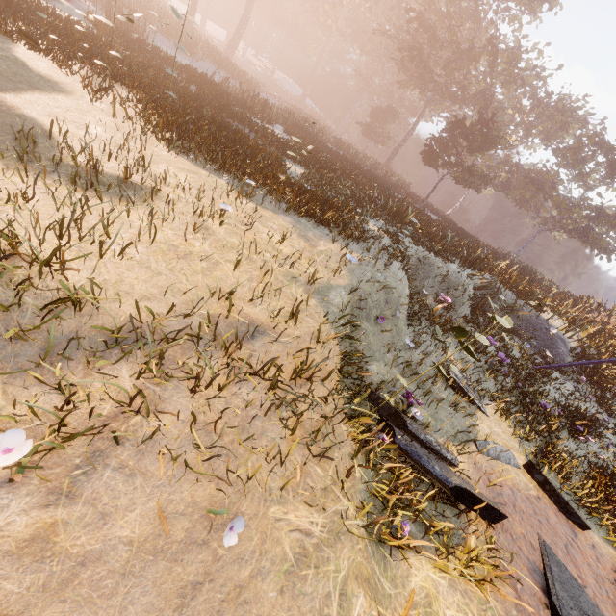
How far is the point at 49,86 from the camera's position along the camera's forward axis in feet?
19.3

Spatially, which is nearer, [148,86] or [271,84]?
[148,86]

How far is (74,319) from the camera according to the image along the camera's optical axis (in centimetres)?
273

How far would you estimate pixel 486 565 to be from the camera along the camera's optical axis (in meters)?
3.64

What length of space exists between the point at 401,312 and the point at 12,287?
6319 millimetres

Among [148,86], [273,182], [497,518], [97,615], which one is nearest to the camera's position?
[97,615]

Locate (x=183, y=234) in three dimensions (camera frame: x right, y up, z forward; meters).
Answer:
(-1.78, 1.05, 4.41)

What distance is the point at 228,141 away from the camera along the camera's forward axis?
8.15 metres

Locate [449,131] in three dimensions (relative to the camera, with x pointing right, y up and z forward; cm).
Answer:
(1239, 1542, 2689)

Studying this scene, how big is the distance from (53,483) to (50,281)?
1739mm

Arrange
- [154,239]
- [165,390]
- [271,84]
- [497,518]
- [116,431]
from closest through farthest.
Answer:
[116,431]
[165,390]
[154,239]
[497,518]
[271,84]

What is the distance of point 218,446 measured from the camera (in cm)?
256

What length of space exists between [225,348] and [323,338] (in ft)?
4.05

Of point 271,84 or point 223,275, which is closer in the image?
point 223,275

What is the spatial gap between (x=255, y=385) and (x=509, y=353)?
10317 millimetres

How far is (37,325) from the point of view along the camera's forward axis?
2.33 meters

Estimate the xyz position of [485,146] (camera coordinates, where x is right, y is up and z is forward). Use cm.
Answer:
(1548, 1405, 2684)

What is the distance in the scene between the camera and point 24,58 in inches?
242

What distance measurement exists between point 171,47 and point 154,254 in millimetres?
31398

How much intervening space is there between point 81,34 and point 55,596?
41.6 feet

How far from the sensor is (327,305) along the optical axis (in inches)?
184

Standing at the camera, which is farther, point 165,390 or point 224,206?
point 224,206

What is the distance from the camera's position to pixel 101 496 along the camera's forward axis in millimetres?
2168
